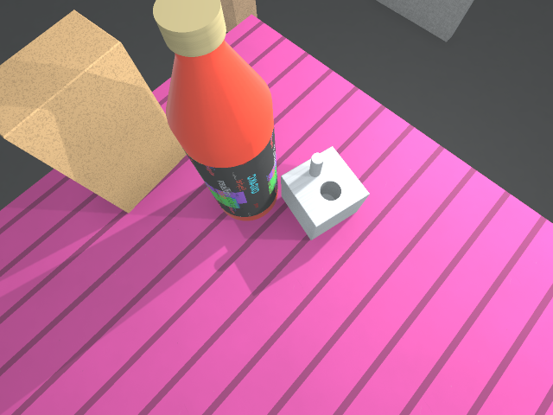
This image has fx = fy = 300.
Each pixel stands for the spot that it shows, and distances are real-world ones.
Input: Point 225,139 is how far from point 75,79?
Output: 12 cm
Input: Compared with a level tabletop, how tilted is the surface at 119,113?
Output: 90°
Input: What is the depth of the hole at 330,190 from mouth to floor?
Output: 3 cm
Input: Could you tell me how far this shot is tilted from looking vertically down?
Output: 19°
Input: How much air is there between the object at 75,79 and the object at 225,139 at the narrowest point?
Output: 5 cm
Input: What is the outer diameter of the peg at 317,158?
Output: 1 cm
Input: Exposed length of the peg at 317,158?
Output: 3 cm
